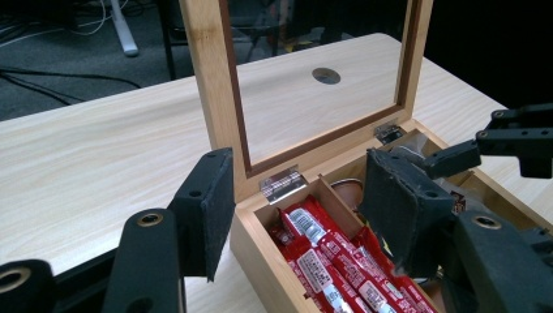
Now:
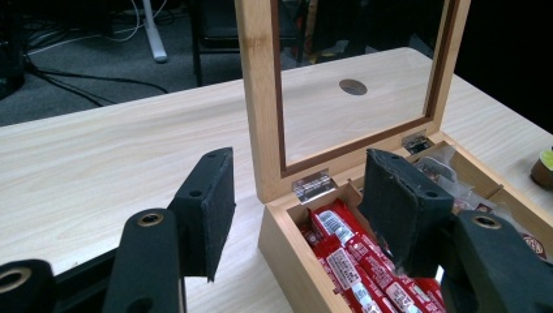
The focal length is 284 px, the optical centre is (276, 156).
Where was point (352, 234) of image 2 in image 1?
[324, 232]
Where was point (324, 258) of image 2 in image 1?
[294, 261]
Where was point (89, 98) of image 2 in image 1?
[55, 97]
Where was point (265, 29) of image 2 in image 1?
[213, 19]
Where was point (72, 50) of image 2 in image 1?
[33, 45]
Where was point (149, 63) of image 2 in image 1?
[119, 57]
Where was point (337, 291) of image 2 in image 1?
[308, 295]
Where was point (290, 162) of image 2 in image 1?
[257, 160]
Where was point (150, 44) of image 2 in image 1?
[119, 38]
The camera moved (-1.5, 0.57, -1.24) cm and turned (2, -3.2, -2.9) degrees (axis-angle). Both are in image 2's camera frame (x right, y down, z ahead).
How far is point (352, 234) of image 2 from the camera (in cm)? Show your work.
Same point in image 1: (324, 232)
Lens distortion: small
With the camera's turn undone = (324, 232) rotated by (-2, 3.2, 2.9) degrees = (337, 246)
Parallax in x = 337 - 352 = -15 px
Pixels from centre = 337 - 276 = 61 px
Depth = (focal length * move right - pixels from centre * move ahead) / parallax = (284 * (-1.5) - 61 * (-1.24)) / (-15) = (-426 - (-75.64)) / (-15) = -350.36 / (-15) = 23.4 cm
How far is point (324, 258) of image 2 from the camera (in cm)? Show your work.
Same point in image 1: (294, 261)
Lens distortion: small
With the camera's turn undone = (294, 261) rotated by (-2, 3.2, 2.9) degrees = (305, 274)
Parallax in x = 305 - 324 = -19 px
Pixels from centre = 305 - 276 = 29 px
Depth = (focal length * move right - pixels from centre * move ahead) / parallax = (284 * (-1.5) - 29 * (-1.24)) / (-19) = (-426 - (-35.96)) / (-19) = -390.04 / (-19) = 20.5 cm
